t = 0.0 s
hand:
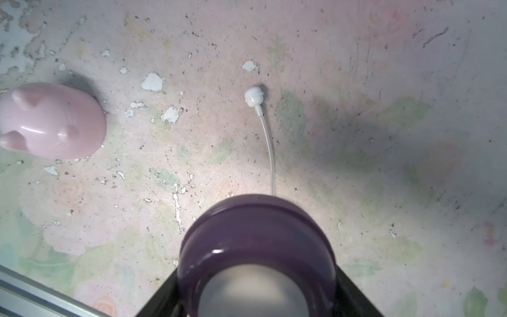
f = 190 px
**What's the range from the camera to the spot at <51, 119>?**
0.155 m

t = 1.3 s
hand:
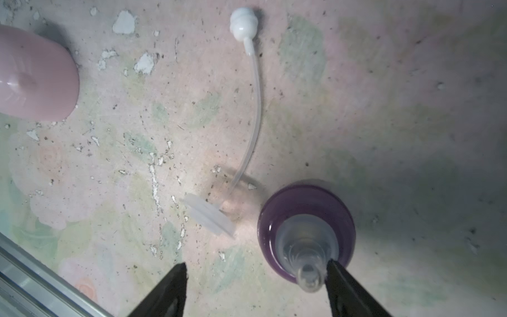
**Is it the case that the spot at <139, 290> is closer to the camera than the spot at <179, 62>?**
No

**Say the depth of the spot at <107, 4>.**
0.158 m

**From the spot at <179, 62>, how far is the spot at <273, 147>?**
0.098 m

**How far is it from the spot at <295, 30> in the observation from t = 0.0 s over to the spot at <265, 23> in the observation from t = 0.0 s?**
0.031 m

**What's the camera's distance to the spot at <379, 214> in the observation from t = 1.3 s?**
0.132 m

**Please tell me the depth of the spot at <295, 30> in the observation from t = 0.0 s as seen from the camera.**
0.193 m

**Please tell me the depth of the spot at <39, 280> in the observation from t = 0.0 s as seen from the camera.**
0.208 m

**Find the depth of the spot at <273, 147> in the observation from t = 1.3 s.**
0.142 m

